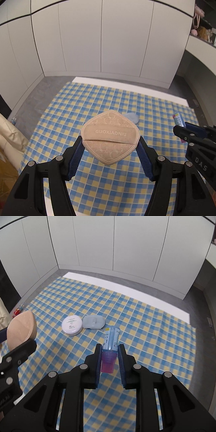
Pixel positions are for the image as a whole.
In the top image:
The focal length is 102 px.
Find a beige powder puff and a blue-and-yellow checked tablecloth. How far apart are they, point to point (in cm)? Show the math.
Beige powder puff: at (110, 137), depth ≈ 10.8 cm
Blue-and-yellow checked tablecloth: at (93, 183), depth ≈ 19.2 cm
Offset across the image ≈ 14.0 cm
Depth offset = 19.2 − 10.8 = 8.4 cm
Distance = √(offset across the image² + depth offset²) = √(14.0² + 8.4²) = 16.3 cm
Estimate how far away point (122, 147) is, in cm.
10.4
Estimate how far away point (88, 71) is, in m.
1.165
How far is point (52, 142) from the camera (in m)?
0.244
